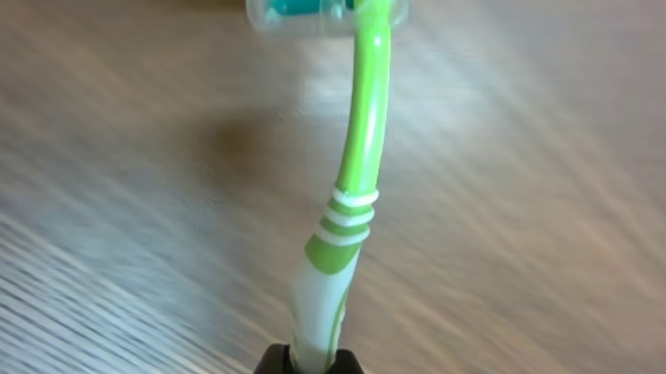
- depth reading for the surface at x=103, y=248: 11 cm.
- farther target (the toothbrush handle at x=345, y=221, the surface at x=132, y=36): The surface at x=132, y=36.
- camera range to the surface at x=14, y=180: 10 cm.
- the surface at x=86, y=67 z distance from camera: 10 cm.
